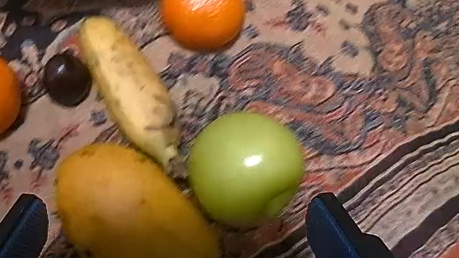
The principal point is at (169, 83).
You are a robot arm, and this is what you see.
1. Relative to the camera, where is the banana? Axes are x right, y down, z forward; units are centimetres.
[-1.9, 0.0, 17.2]
